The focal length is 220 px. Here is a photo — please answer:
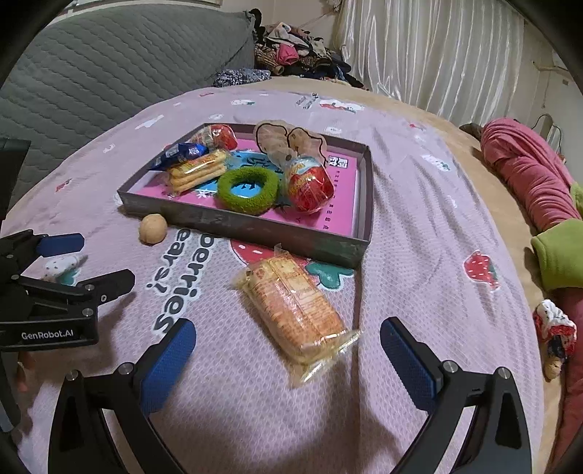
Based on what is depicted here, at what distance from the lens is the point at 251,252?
0.21 metres

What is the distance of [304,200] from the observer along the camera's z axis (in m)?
0.21

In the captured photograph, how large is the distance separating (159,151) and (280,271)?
361 mm

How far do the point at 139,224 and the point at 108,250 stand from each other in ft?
0.17

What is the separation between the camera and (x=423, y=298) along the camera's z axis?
173 millimetres

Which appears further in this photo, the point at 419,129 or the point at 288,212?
the point at 419,129

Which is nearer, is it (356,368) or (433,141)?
(356,368)

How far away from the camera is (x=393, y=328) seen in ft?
0.31

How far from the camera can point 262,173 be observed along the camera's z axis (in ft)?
0.86

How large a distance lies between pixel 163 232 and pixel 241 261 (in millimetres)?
98

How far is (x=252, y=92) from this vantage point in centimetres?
64.5

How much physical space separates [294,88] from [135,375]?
3.706 ft

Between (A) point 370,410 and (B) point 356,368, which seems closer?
(A) point 370,410

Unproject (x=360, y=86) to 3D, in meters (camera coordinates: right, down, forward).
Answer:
(0.649, -1.531, 1.539)

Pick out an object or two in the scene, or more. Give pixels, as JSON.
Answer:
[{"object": "clear-wrapped cracker packet", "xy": [294, 310]}]

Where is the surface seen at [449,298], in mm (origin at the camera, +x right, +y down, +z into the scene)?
(154, 41, 173)

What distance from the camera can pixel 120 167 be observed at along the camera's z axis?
299 mm

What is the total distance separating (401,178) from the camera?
310 millimetres
